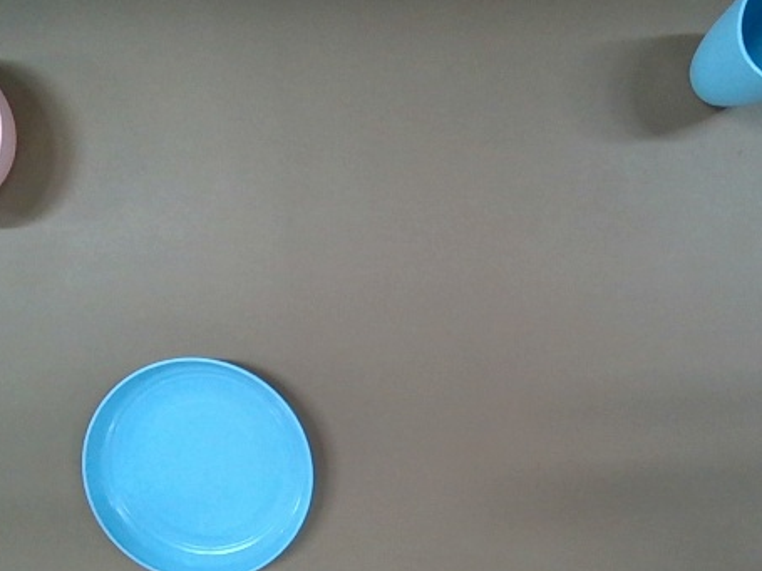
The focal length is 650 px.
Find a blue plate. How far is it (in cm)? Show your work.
Pixel: (198, 454)
Endpoints: (82, 470), (312, 470)
Size in pixels = 312 - 82 = 230 px
Physical size ~ 19.9 cm
Depth = focal length * physical size / size in pixels = 650 * 19.9 / 230 = 56.2 cm
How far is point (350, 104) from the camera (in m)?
0.522
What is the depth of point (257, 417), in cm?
55.7
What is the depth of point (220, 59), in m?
0.520
